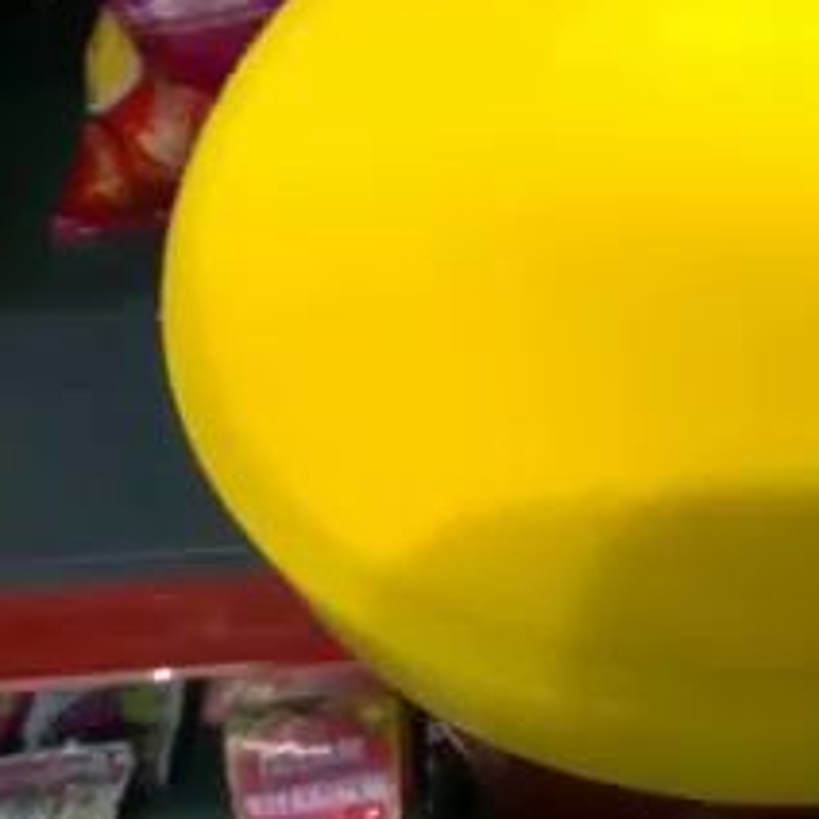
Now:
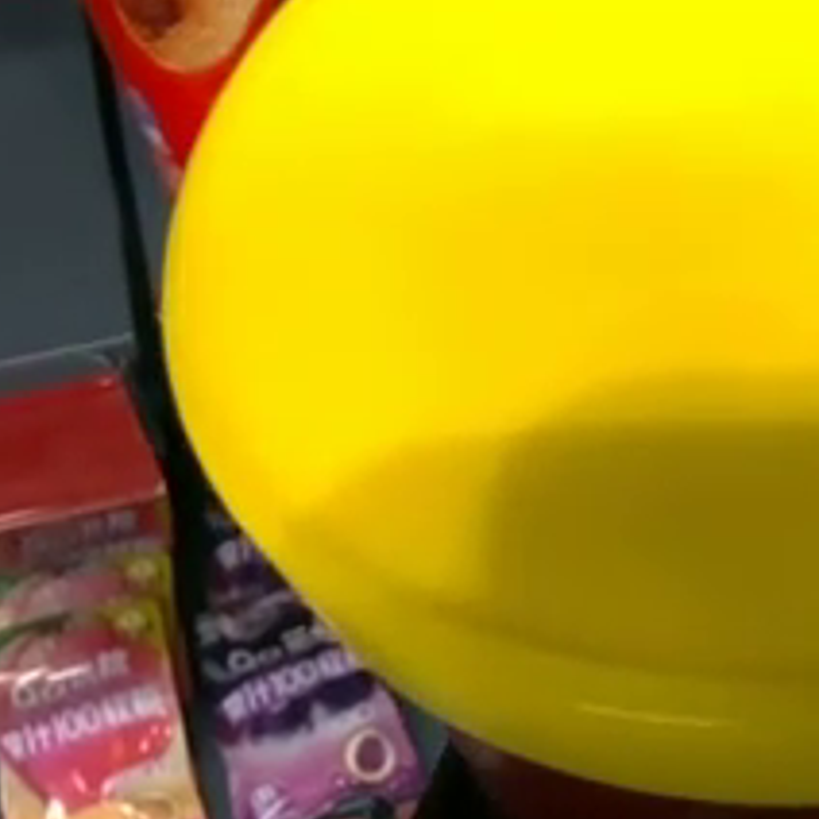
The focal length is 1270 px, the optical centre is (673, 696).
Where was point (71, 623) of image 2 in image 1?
[323, 707]
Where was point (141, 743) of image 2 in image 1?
out of view
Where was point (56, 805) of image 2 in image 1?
out of view
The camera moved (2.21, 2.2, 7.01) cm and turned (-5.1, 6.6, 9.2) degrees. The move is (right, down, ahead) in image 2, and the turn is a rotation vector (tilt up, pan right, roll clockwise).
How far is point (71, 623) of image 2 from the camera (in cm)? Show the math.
Same point in image 1: (323, 707)
Lens distortion: small
Without the rotation = (323, 707) rotated by (5.1, -6.6, -9.2) degrees = (157, 663)
Disparity in x = 157 − 71 = 86 px
Pixels from centre = 157 − 673 = -516 px
Depth = (focal length × move right − pixels from centre × move ahead) / disparity = (1270 × 2.21 − (-516) × 7.01) / 86 = (2806.7 − (-3617.16)) / 86 = 6423.86 / 86 = 74.7 cm
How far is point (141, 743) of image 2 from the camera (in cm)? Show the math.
Same point in image 1: out of view, so can't triangulate
Depth by eye ≈ 72.2 cm
